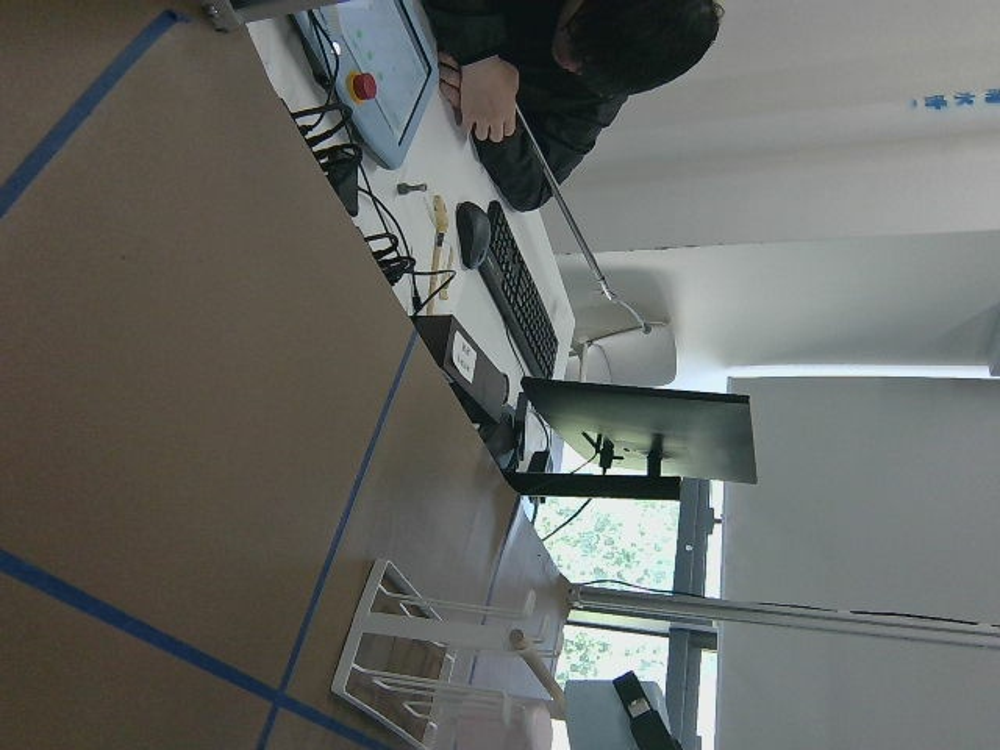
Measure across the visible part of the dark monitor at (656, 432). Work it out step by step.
Physical span ≈ 31.5 cm
Edge pixels: (548, 423), (752, 440)
Span in the image = √((752 - 548)² + (440 - 423)²) = 205 px
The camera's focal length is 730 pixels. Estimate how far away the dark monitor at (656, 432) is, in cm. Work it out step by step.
Depth = focal length × physical span / span in the image = 730 × 31.5 / 205 = 112.2 cm
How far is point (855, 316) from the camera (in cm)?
241.5
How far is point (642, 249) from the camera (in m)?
2.360
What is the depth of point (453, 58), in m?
1.081
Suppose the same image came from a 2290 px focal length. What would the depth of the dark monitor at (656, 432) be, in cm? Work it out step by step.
Depth = focal length × physical span / span in the image = 2290 × 31.5 / 205 = 351.9 cm
